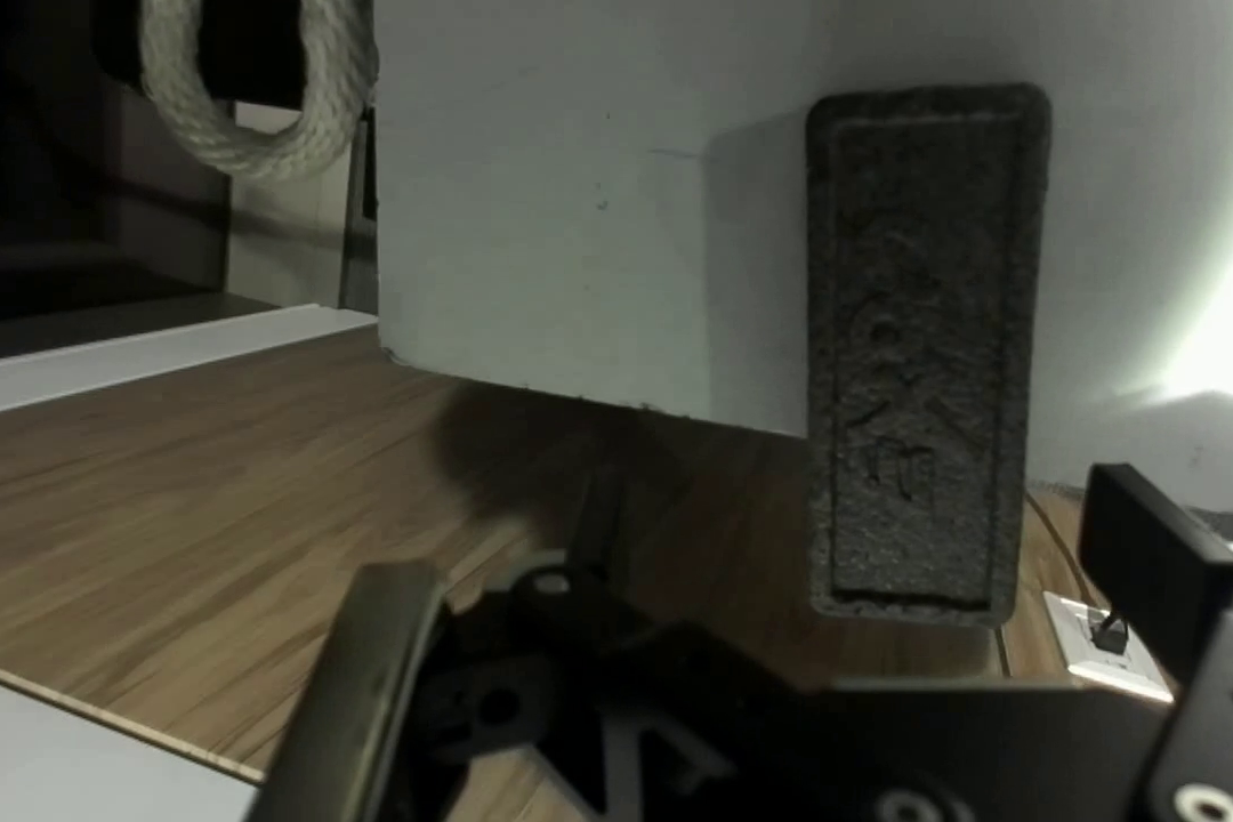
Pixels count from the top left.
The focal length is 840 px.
the dark eraser at (927, 354) breadth: 4.7 cm
the dark eraser at (927, 354) measured length: 11.6 cm
the socket at (1079, 639) → the wood panel at (209, 480) length: 77.8 cm
